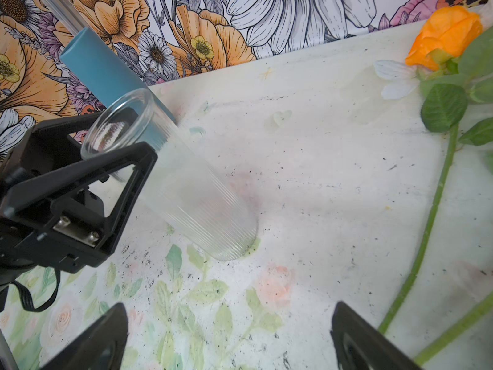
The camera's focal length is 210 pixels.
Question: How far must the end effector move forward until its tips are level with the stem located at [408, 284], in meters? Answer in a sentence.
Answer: The gripper's remaining advance to be level with the stem located at [408, 284] is 0.075 m.

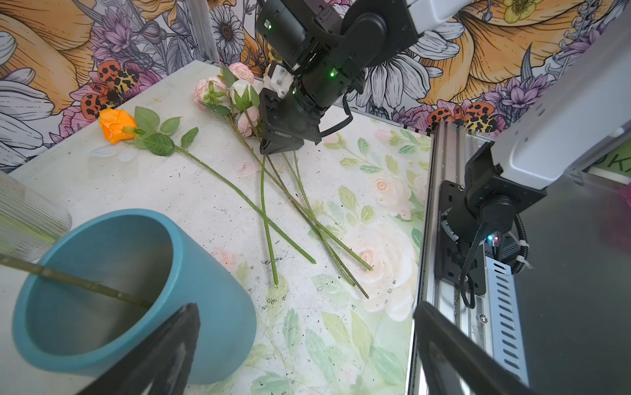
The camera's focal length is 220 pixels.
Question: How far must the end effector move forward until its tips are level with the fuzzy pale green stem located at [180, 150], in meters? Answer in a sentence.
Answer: The gripper's remaining advance to be level with the fuzzy pale green stem located at [180, 150] is 0.368 m.

